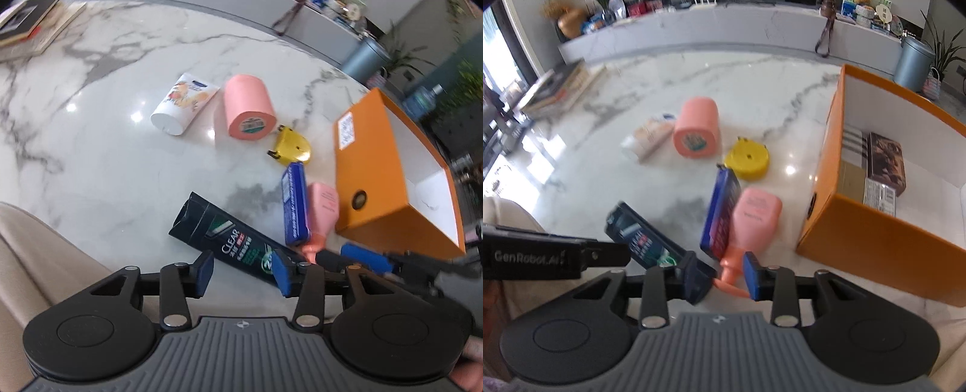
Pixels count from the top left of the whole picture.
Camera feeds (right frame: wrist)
1. how far away is the striped carton located at (x=854, y=144) from the camera in this shot
1: 0.260 metres
2: 0.526 metres
3: 1.062 metres
4: 2.143 metres
1: 0.260 metres
2. Depth to the spot at pixel (x=859, y=33), please.
1: 2.160 metres
2: 4.653 metres
3: 1.002 metres
3: 1.002 metres
3. Give me the range from the camera to the dark blue flat box located at (x=721, y=211).
1: 0.211 metres
2: 0.144 metres
1: 0.211 metres
4. Check: the spot at pixel (x=804, y=288) nearer than 0.06 metres to camera?
1: No
2: Yes
1: No
5. Check: the brown printed packet located at (x=886, y=163) nearer than 0.5 metres to camera?
1: Yes
2: No
1: Yes
6. How far is the spot at pixel (x=774, y=70) from me, looking through this camera?
1: 0.410 metres
2: 0.281 metres
1: 0.410 metres
7. Is the spot at pixel (x=761, y=247) or is the spot at pixel (x=734, y=79) the farther one from the camera?
1: the spot at pixel (x=734, y=79)
2: the spot at pixel (x=761, y=247)
1: the spot at pixel (x=734, y=79)
8. Tell me the distance between the camera and the spot at pixel (x=836, y=190).
1: 0.124 metres
2: 0.062 metres
3: 0.249 metres
1: 0.124 metres
